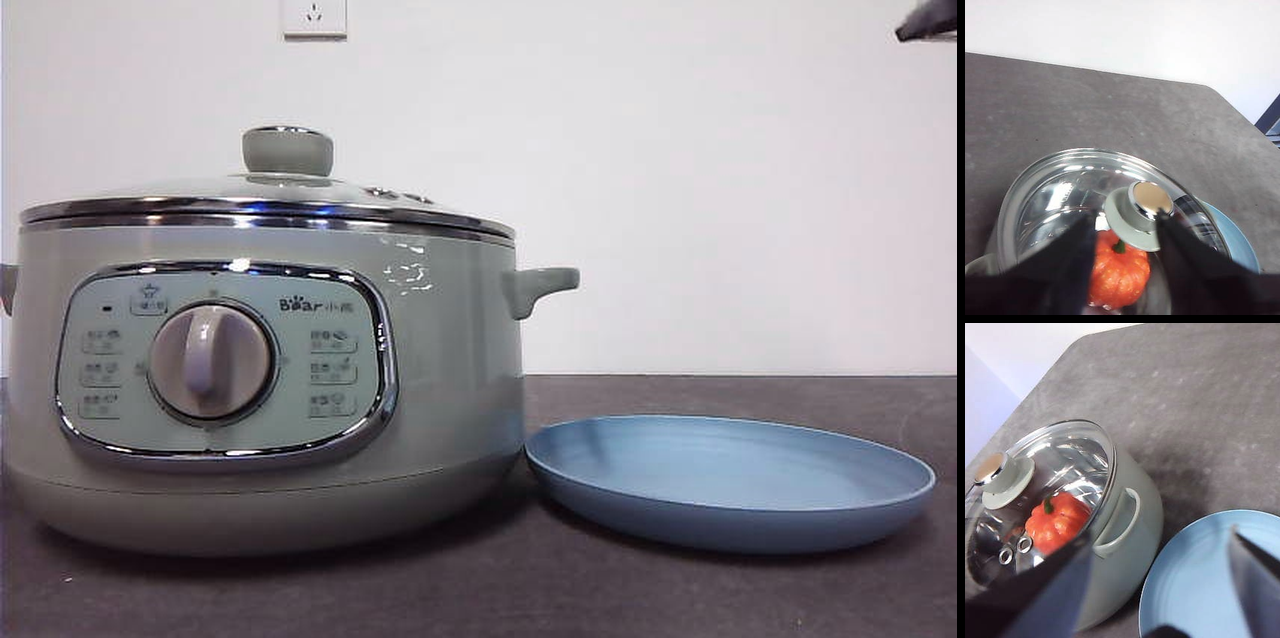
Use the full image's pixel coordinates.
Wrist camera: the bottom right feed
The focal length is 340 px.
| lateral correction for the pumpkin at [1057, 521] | Left. |
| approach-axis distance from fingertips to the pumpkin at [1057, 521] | 23.8 centimetres. |
